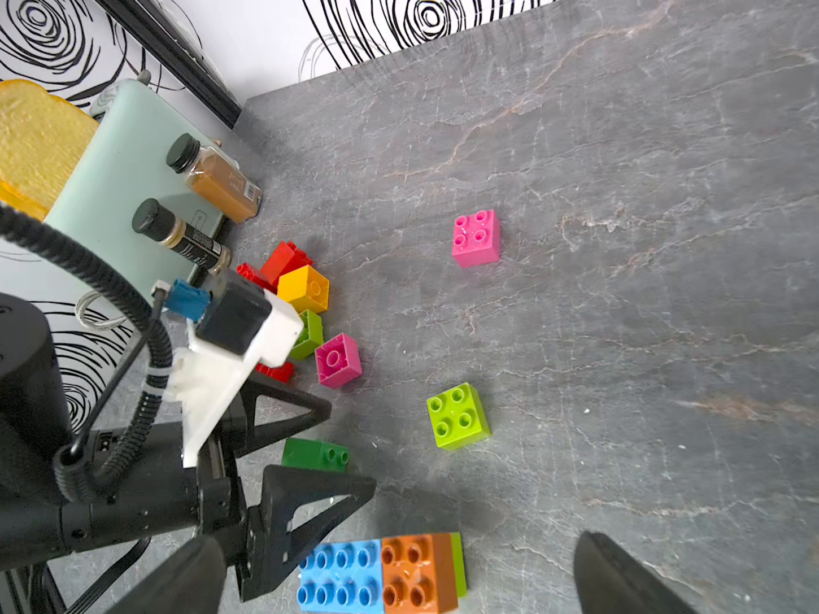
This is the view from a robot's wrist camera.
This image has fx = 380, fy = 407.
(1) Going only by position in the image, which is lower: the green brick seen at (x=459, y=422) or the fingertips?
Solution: The fingertips are lower in the image.
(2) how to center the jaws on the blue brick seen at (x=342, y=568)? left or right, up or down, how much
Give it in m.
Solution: About 0.033 m left and 0.120 m down.
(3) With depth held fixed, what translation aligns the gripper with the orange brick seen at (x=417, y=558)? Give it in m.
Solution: 0.009 m right and 0.096 m down in the tool frame.
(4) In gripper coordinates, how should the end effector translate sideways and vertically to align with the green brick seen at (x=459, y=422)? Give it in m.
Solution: To center the green brick seen at (x=459, y=422) on the tool axis, the gripper moves 0.037 m right and 0.063 m down.
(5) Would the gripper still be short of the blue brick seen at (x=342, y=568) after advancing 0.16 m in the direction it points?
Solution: no
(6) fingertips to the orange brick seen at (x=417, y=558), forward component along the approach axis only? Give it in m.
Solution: Around 0.066 m forward.
